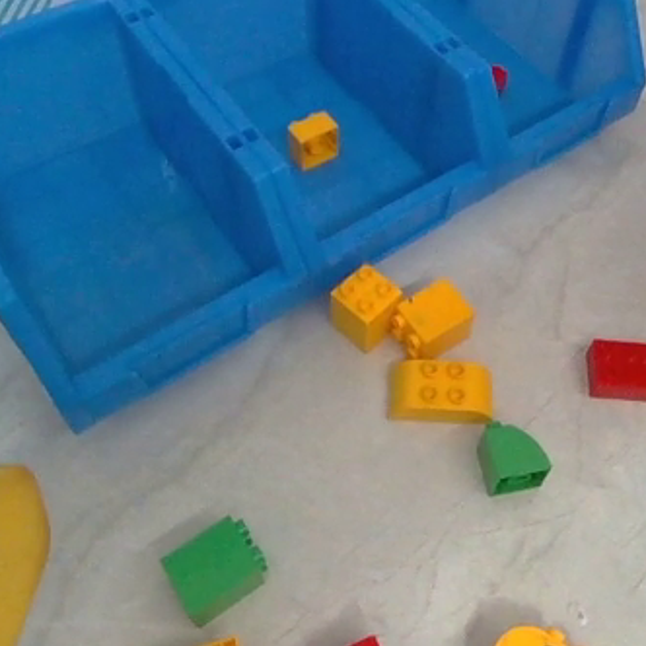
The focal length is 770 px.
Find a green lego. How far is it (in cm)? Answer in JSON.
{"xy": [216, 569], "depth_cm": 37.3}
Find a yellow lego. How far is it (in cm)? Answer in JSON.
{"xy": [432, 390], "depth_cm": 45.4}
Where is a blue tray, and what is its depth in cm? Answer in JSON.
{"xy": [100, 141], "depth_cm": 57.0}
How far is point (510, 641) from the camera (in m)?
0.365
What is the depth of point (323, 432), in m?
0.452
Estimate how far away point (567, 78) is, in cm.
63.9
